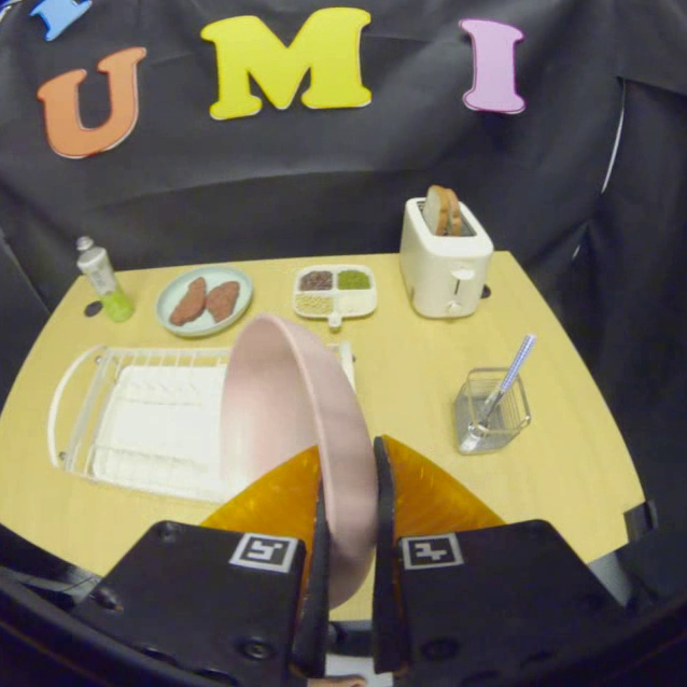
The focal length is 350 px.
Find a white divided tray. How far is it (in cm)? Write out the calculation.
Position in the image: (335, 292)
Edge pixels: (293, 296), (377, 296)
Apparent size = 377 - 293 = 84 px
True size ≈ 16.7 cm
Distance from the camera = focal length × true size / apparent size = 350 × 16.7 / 84 = 69.6 cm
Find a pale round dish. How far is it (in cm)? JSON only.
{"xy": [205, 300], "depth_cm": 66.5}
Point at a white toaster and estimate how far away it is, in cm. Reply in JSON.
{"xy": [446, 256], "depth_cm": 54.2}
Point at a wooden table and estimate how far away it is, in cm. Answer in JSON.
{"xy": [412, 386], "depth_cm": 53.0}
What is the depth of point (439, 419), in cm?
47.8
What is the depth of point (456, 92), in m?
0.601
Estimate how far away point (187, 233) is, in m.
0.771
